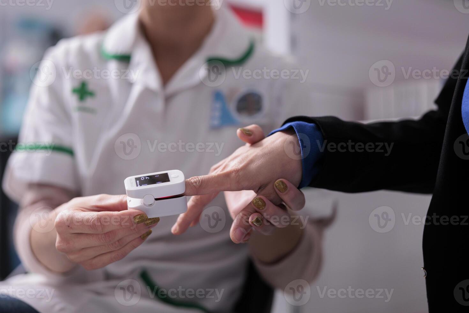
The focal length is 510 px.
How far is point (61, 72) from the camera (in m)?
0.85
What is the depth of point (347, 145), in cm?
62.3
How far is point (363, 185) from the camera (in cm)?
64.8
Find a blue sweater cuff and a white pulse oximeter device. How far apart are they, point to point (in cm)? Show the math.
Blue sweater cuff: pixel (307, 148), depth ≈ 61.5 cm
White pulse oximeter device: pixel (157, 193), depth ≈ 57.3 cm
Difference in the image plane ≈ 18.1 cm
Depth difference = 61.5 − 57.3 = 4.2 cm
Distance = √(difference in the image plane² + depth difference²) = √(18.1² + 4.2²) = 18.6 cm
